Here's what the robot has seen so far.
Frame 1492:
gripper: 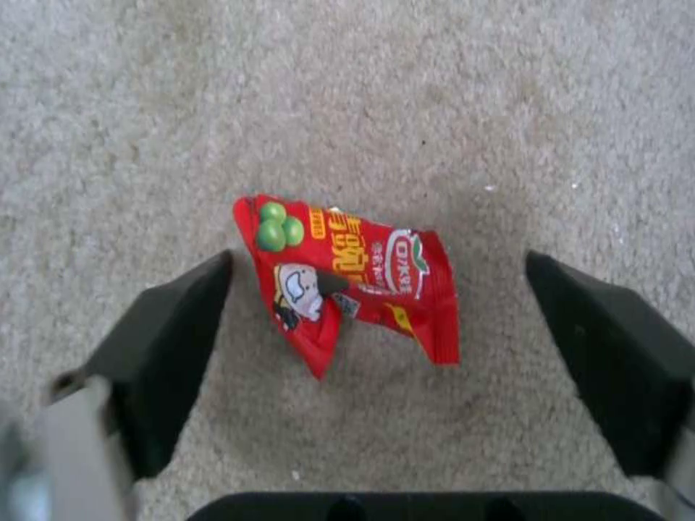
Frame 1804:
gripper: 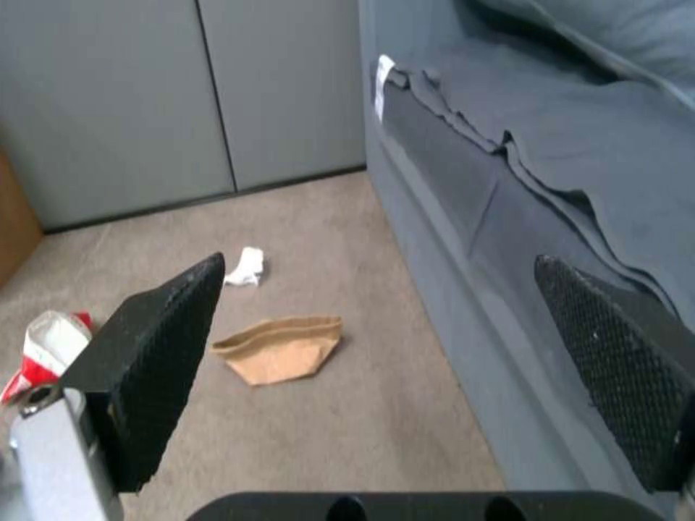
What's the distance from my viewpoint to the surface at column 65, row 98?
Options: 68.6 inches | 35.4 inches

35.4 inches

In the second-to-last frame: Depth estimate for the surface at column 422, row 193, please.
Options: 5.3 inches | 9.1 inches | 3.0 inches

5.3 inches

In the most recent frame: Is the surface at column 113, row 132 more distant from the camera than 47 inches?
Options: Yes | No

No

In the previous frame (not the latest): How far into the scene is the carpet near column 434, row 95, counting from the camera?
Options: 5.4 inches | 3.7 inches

5.4 inches

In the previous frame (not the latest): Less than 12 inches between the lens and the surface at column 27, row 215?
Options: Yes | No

Yes

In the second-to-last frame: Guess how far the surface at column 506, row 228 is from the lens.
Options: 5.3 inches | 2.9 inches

5.3 inches

